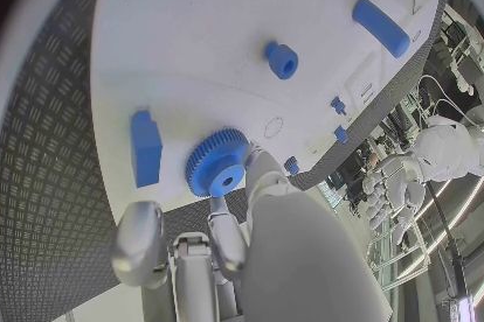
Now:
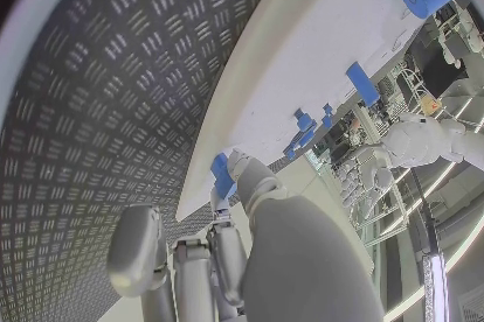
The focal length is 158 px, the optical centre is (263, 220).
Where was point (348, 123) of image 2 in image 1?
[365, 158]
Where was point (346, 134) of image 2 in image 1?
[363, 169]
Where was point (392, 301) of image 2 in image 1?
out of view
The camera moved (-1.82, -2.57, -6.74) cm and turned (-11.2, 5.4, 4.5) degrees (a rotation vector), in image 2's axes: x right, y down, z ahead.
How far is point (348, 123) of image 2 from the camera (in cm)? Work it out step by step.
Match in image 1: (365, 158)
Lens distortion: too large to triangulate
Depth ≈ 172.6 cm
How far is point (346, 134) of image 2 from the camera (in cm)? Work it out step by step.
Match in image 1: (363, 169)
Lens distortion: too large to triangulate
Depth ≈ 168.1 cm
